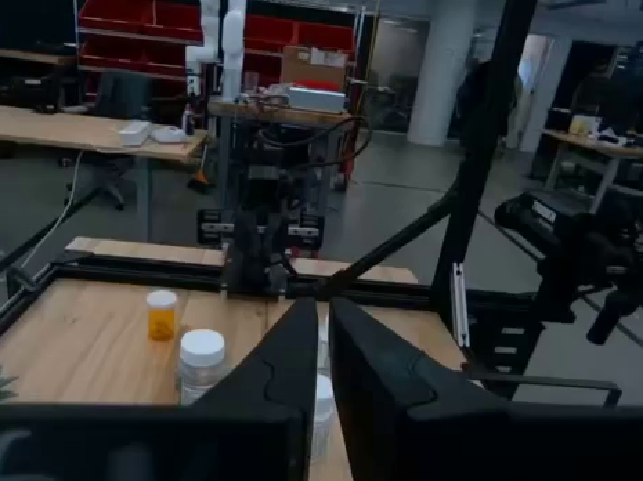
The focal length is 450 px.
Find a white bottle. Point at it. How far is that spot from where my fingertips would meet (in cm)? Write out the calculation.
Where the fingertips would meet: at (329, 323), depth ≈ 11.0 cm
White bottle: at (203, 349), depth ≈ 49.6 cm
Ahead = object depth - fingertip depth = 49.6 - 11.0 = 38.6 cm
Right of the fingertips ≈ -10.3 cm
Down from the fingertips ≈ 9.6 cm
Total distance = √(ahead² + right² + down²) = √(38.6² + (-10.3)² + 9.6²) = 41.1 cm
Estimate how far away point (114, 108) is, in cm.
316.4
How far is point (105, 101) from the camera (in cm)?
321.2
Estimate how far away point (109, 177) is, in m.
3.549
